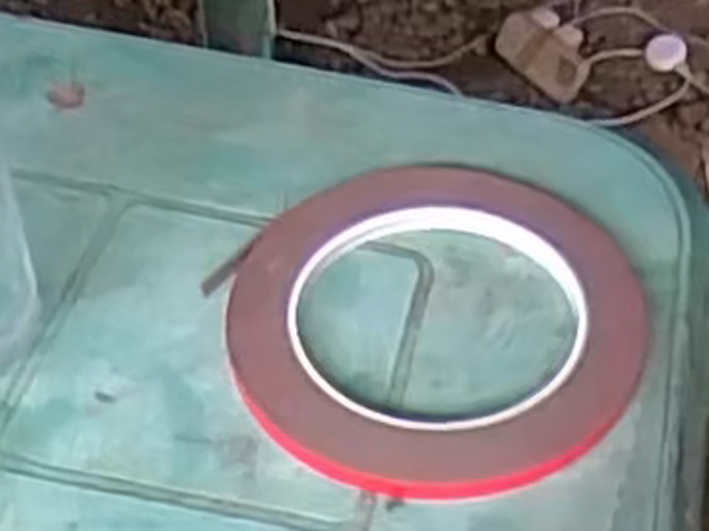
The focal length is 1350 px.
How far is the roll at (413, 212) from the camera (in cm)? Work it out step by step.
Opposite edges: (225, 331), (653, 331)
True size ≈ 11.8 cm
Apparent size = 653 - 225 = 428 px
Distance = focal length × true size / apparent size = 1350 × 11.8 / 428 = 37.2 cm
